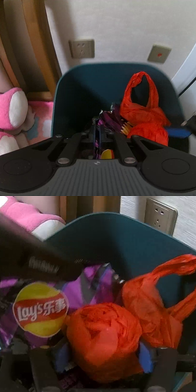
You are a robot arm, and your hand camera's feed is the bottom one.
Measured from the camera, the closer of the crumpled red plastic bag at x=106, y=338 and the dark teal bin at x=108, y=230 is the crumpled red plastic bag.
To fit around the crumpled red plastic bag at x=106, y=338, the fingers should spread 2.0 in.
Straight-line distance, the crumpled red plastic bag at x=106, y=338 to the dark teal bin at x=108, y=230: 7.8 in.
